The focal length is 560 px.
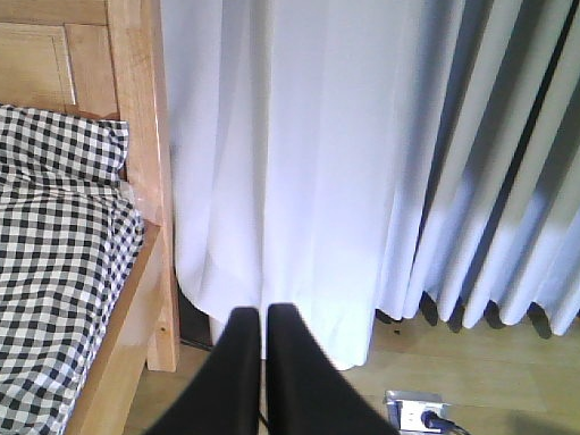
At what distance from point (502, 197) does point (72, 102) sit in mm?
866

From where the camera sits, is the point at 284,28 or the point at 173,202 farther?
the point at 173,202

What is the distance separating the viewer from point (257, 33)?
88.5 centimetres

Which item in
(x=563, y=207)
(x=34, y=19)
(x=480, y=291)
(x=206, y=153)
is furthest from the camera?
(x=480, y=291)

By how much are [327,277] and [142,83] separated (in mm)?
522

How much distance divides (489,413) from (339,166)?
64.8 cm

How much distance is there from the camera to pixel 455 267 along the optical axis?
1.315m

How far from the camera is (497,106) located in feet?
3.671

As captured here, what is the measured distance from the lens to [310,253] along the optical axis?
3.606 feet

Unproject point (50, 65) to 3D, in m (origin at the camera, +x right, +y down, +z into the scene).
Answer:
(-0.369, -0.234, 0.850)

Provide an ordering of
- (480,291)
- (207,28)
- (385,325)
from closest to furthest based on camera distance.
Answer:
(207,28), (480,291), (385,325)

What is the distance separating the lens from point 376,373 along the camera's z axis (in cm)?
130.4

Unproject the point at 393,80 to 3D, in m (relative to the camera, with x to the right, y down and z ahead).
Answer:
(0.171, -0.228, 0.938)

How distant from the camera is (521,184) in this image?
1.155m

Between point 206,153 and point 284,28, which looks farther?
point 206,153

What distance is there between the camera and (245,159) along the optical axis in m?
1.014

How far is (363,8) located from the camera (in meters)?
0.886

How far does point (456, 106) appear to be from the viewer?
109.3 cm

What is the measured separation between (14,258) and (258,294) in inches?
19.79

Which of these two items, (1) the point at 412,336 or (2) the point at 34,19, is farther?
(1) the point at 412,336

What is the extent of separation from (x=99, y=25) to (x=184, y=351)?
765 mm

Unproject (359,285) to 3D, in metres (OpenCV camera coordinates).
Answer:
(0.138, 0.136, 1.139)

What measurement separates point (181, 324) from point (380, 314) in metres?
0.508
